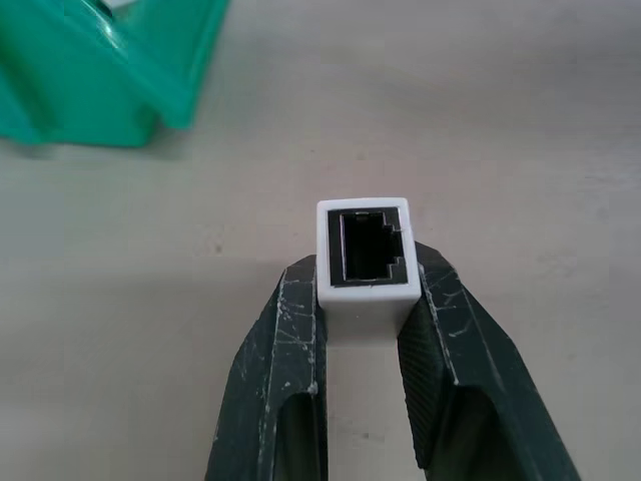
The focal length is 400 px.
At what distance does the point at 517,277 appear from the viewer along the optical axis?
0.428 feet

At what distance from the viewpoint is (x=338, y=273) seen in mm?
74

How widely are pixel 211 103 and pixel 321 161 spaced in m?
0.06

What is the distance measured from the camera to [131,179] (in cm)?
15.0

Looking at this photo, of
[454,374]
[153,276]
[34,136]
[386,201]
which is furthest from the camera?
[34,136]

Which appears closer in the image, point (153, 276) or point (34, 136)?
point (153, 276)

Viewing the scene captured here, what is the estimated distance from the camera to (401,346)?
0.08 metres

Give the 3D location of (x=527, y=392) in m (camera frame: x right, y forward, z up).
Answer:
(0.031, 0.058, -0.022)

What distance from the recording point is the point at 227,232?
137 mm

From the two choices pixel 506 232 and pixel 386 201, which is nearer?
pixel 386 201

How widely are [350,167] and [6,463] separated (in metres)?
0.14

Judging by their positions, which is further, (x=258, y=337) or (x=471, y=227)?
(x=471, y=227)

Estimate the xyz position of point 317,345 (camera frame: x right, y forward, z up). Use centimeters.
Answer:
(-0.1, 6.6, -1.7)

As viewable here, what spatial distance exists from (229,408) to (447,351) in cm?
3.4

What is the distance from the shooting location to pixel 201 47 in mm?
155

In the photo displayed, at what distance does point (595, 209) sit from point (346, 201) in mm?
115

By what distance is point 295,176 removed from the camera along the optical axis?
15.1 cm

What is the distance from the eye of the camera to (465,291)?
0.07 m

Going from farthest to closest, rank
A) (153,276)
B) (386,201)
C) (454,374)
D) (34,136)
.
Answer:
(34,136), (153,276), (386,201), (454,374)

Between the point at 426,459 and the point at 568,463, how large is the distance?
0.078 ft

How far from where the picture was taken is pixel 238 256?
132mm

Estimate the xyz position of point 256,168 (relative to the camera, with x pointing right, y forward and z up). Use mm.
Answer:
(-25, 153, 28)

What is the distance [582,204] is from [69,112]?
19.3 centimetres
